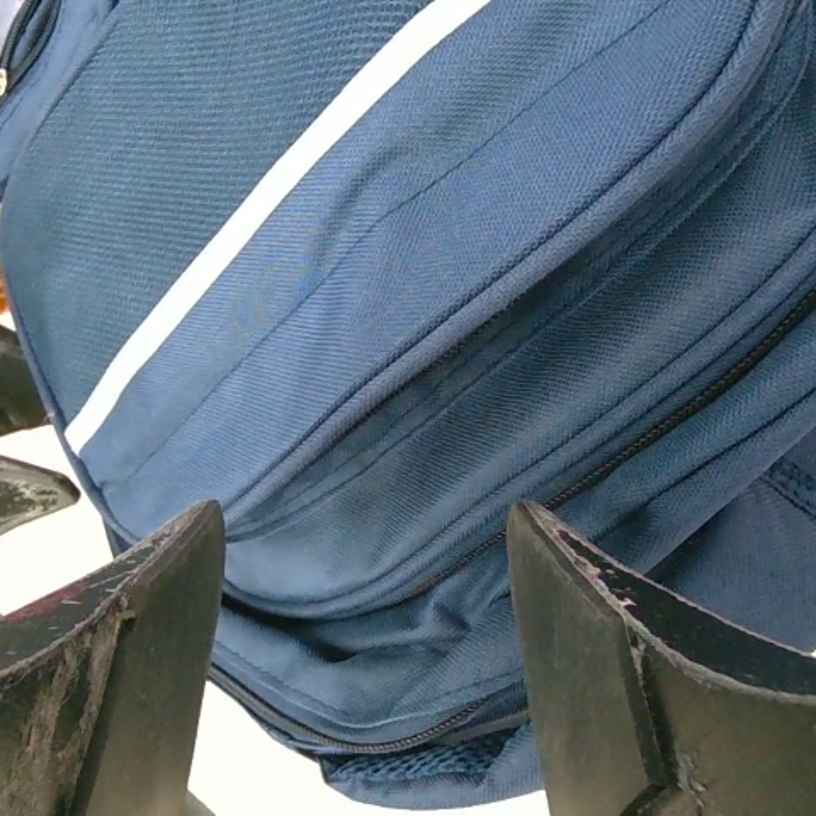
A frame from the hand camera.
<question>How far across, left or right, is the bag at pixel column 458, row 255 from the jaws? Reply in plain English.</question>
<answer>About 0.018 metres to the right.</answer>
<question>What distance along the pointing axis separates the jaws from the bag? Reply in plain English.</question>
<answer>Around 0.033 metres forward.</answer>
